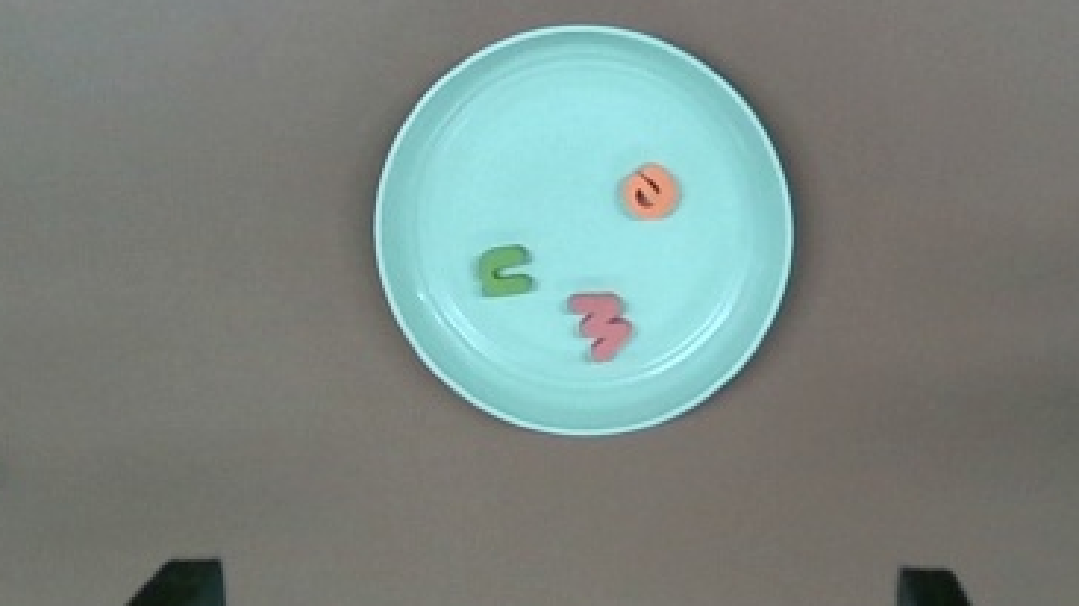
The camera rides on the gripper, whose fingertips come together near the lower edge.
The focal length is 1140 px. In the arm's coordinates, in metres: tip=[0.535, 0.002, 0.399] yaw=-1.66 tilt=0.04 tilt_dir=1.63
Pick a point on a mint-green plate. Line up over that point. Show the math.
Mint-green plate: pixel (515, 151)
Where the gripper would land: (644, 201)
Offset right in the picture ≈ -0.063 m
Offset up in the picture ≈ 0.026 m
Picture right, in the arm's axes = (cos(yaw), sin(yaw)) = (cos(-1.66), sin(-1.66)) = (-0.089, -0.996)
Picture up, in the arm's axes = (-sin(yaw), cos(yaw)) = (0.996, -0.089)
Move = offset right × picture right + offset up × picture up = -0.063 × (-0.089, -0.996) + 0.026 × (0.996, -0.089) = (0.032, 0.060) m
Target = tip + move = (0.535, 0.002) + (0.032, 0.060) = (0.567, 0.062) m
Length of the move = √(0.032² + 0.060²) = 0.068 m
Lined up to begin with (within 0.02 m)? 0.068 ≥ 0.02, so no
